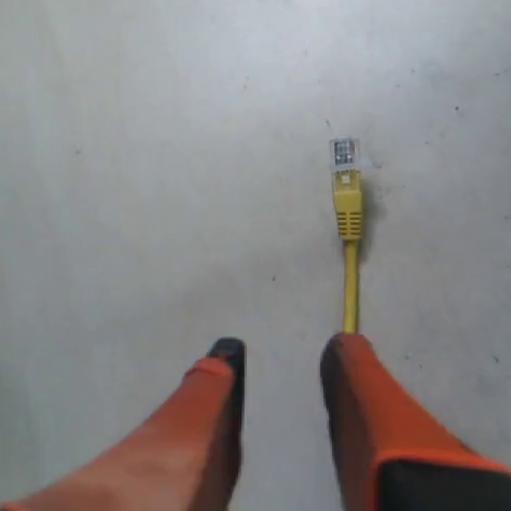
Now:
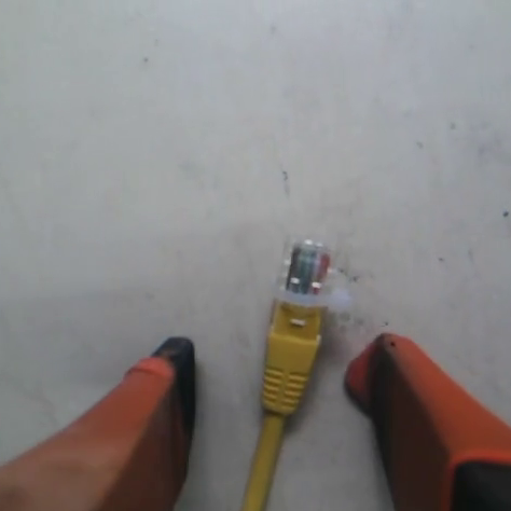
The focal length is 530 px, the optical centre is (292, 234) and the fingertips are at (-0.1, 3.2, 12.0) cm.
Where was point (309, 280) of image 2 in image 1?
[346, 156]
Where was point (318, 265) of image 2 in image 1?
[348, 147]
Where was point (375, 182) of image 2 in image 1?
[378, 111]
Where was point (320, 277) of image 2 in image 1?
[351, 152]
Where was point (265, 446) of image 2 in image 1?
[349, 266]
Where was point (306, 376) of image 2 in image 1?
[359, 213]
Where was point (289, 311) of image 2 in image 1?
[340, 175]
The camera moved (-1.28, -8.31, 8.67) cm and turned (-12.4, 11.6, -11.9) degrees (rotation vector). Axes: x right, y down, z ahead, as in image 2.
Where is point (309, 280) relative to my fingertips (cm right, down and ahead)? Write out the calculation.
Match in image 1: (346, 156)
Lens distortion: small
Corrected for the turn = (346, 156) rotated by (12.4, -11.6, 11.9) degrees = (267, 36)
Disparity in y = 36 - 280 = -244 px
Pixels from centre = 36 - 234 = -198 px
Depth = (focal length · move down - pixels from centre · move ahead) / disparity = (530 · (-8.31) - (-198) · 8.67) / (-244) = (-4404.3 - (-1716.66)) / (-244) = -2687.64 / (-244) = 11.0 cm
Right of the camera = (x - centre x) · depth / focal length = (309 - 292) · 11.0 / 530 = 0.4 cm
Down from the camera = (y - centre y) · depth / focal length = (280 - 234) · 11.0 / 530 = 1.0 cm
Offset = (right, down, depth) - fingertips = (0.4, 1.0, 11.0) - (-0.1, 3.2, 12.0) = (0.5, -2.2, -1.0) cm
Would closing now pinch that exact spot? no
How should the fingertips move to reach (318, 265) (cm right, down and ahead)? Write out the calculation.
Match in image 1: (348, 147)
Lens distortion: small
Corrected for the turn = (348, 147) rotated by (12.4, -11.6, 11.9) degrees = (271, 27)
Disparity in y = 27 - 265 = -238 px
Pixels from centre = 27 - 234 = -207 px
Depth = (focal length · move down - pixels from centre · move ahead) / disparity = (530 · (-8.31) - (-207) · 8.67) / (-238) = (-4404.3 - (-1794.69)) / (-238) = -2609.61 / (-238) = 11.0 cm
Right of the camera = (x - centre x) · depth / focal length = (318 - 292) · 11.0 / 530 = 0.5 cm
Down from the camera = (y - centre y) · depth / focal length = (265 - 234) · 11.0 / 530 = 0.6 cm
Offset = (right, down, depth) - fingertips = (0.5, 0.6, 11.0) - (-0.1, 3.2, 12.0) = (0.6, -2.6, -1.0) cm
Would closing now pinch that exact spot? no
